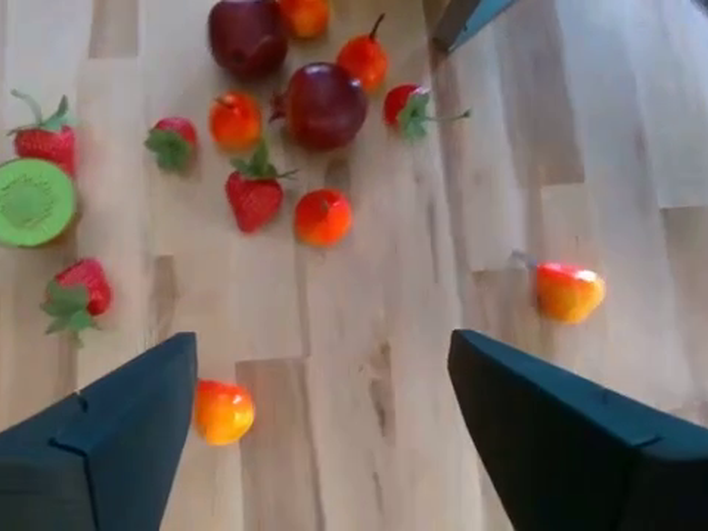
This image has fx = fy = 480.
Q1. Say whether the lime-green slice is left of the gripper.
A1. yes

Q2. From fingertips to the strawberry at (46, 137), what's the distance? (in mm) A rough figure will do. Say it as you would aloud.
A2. two hundred twenty-two millimetres

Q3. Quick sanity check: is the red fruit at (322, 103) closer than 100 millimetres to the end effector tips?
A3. no

